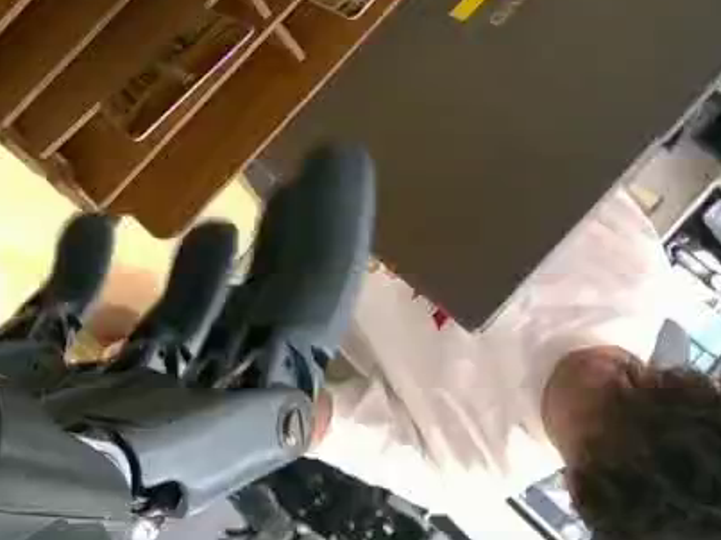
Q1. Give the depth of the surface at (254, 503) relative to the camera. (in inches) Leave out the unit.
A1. 80

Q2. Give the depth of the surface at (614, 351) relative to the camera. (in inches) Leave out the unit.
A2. 36

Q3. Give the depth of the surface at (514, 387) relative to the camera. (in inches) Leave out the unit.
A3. 36

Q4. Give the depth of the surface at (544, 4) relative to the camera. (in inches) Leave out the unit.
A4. 18

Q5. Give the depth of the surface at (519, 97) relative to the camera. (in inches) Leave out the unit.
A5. 17

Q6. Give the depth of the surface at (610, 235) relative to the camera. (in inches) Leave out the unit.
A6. 38

